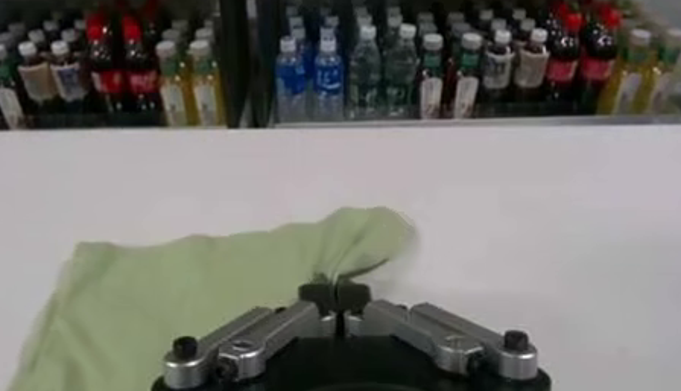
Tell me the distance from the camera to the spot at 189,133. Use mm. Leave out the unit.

341

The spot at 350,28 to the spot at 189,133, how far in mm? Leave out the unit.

830

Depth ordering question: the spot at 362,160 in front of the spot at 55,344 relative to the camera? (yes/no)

No.

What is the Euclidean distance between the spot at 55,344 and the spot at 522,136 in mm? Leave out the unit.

299

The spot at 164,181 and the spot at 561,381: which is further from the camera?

spot at 164,181

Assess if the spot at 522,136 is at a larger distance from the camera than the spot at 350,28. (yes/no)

No.

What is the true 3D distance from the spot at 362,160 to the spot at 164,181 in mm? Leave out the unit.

123

